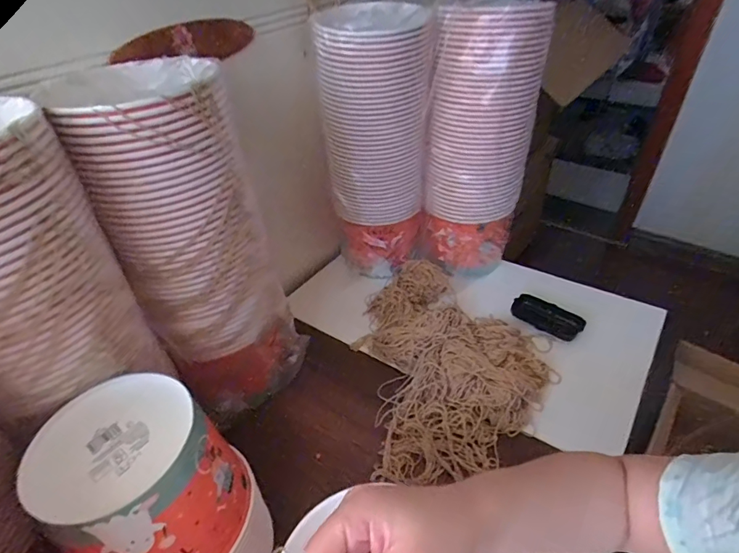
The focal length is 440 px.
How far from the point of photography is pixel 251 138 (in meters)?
0.757

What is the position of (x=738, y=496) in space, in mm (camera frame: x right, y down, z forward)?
(228, 136, 275)

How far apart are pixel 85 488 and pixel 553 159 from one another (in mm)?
690

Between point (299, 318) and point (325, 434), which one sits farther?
point (299, 318)

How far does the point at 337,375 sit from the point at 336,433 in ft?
0.357

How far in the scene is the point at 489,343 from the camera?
647 millimetres

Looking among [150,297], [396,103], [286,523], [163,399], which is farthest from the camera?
[396,103]

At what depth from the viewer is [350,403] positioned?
2.091 ft

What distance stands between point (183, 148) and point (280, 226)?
45.5cm

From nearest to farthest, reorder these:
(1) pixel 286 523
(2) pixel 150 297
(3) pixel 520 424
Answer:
(2) pixel 150 297, (1) pixel 286 523, (3) pixel 520 424

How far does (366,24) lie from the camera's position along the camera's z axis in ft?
1.985

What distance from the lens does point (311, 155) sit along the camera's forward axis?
73.8 cm

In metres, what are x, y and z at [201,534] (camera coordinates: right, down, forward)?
(-0.139, 0.213, 0.360)

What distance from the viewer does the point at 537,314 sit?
2.396 ft

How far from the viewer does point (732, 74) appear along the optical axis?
1.462 ft

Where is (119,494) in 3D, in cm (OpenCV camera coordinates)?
(-18.1, 15.8, 31.4)

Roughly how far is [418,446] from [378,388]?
4.38 inches

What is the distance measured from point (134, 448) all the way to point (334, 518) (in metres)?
0.210

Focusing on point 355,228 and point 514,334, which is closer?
point 514,334

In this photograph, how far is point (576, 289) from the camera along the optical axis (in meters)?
0.820

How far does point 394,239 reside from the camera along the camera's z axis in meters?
0.775

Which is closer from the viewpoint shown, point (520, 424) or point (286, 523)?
point (286, 523)

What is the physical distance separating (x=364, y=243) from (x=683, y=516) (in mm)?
580
